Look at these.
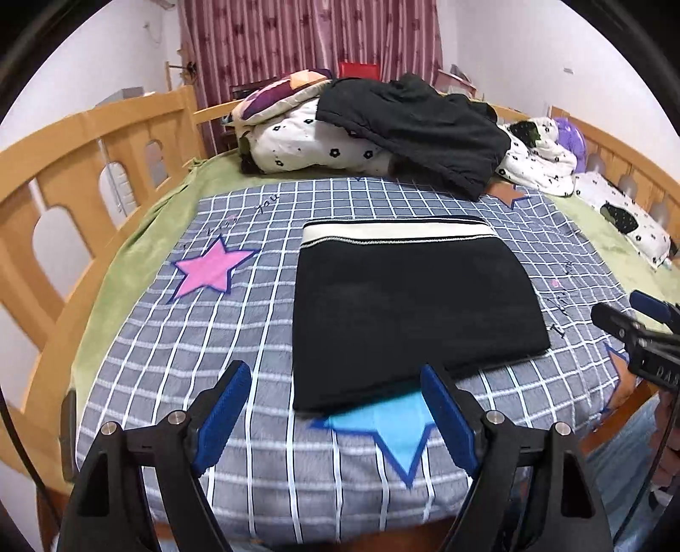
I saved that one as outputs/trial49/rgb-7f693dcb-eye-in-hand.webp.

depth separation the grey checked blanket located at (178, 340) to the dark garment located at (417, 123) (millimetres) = 215
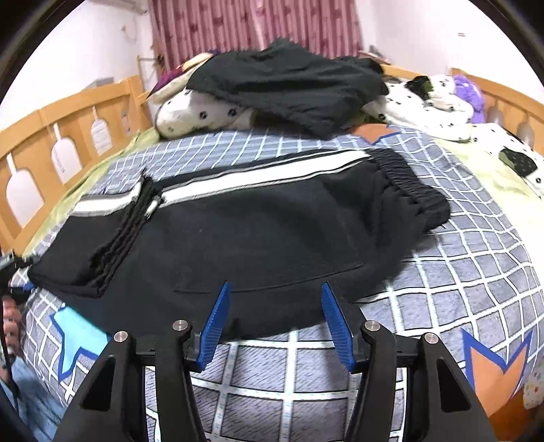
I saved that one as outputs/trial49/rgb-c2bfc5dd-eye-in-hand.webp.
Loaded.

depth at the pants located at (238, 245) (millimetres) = 197
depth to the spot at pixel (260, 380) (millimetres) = 115
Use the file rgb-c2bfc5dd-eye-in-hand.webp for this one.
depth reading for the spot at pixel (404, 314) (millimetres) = 136
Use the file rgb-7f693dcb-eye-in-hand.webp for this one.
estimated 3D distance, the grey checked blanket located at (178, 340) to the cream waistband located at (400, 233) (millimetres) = 348
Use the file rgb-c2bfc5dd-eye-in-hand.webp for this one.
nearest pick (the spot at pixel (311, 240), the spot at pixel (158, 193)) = spot at pixel (311, 240)
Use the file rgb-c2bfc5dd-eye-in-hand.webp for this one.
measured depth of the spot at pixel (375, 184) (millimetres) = 211
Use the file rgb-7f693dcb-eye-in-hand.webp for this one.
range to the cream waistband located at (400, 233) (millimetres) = 369
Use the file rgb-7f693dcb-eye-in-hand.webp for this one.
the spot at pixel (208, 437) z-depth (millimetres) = 65
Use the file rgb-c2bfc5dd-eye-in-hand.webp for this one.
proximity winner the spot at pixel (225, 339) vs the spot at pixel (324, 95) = spot at pixel (225, 339)
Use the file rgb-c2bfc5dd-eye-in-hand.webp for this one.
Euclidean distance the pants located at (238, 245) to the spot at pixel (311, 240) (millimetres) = 69
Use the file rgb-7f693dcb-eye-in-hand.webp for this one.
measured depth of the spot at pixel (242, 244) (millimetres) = 460
